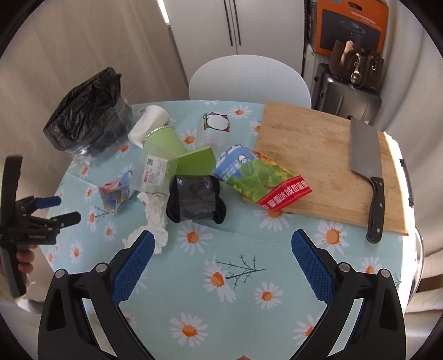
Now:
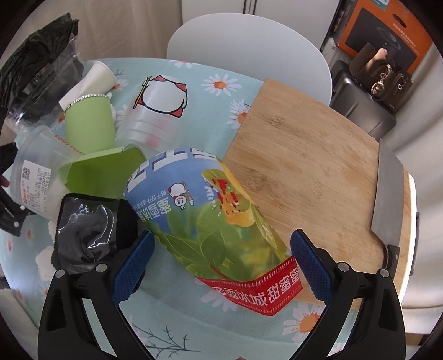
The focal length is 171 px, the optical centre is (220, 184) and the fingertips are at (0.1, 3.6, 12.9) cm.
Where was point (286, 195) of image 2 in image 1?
[291, 160]
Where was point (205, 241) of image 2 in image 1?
[258, 172]
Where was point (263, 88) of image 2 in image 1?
[265, 108]
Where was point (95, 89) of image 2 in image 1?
[159, 123]
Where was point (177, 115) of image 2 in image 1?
[227, 131]
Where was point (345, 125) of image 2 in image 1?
[321, 116]
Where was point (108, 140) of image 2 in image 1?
[184, 151]
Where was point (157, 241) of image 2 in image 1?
[234, 189]
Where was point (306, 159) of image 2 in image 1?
[298, 141]
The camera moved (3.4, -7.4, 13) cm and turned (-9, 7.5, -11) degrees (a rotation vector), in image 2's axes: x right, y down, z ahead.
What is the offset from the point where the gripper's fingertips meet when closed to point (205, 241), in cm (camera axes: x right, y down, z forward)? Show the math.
Match in image 1: (258, 172)
Lens distortion: small
Corrected for the turn = (258, 172) rotated by (9, -7.5, 11) degrees = (240, 151)
Disparity in y = 151 − 241 = -90 px
Pixels from centre = 151 − 184 = -33 px
Depth = (focal length × move down − pixels from centre × move ahead) / disparity = (171 × (-7.4) − (-33) × 13) / (-90) = (-1265.4 − (-429)) / (-90) = -836.4 / (-90) = 9.3 cm
Right of the camera ≈ -0.9 cm
Down from the camera ≈ 3.3 cm
Offset = (right, down, depth) − fingertips = (-0.9, 3.3, 9.3) − (0.1, 3.6, 12.9) = (-1.0, -0.3, -3.6) cm
Between the fingers? maybe
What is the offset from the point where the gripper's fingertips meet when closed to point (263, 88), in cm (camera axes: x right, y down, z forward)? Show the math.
Match in image 1: (265, 108)
Lens distortion: too large to triangulate
Estimated depth ≈ 19.6 cm
Right of the camera ≈ 5.7 cm
Down from the camera ≈ -12.8 cm
Offset = (right, down, depth) − fingertips = (5.7, -12.8, 19.6) − (0.1, 3.6, 12.9) = (5.6, -16.4, 6.7) cm
Between the fingers? no
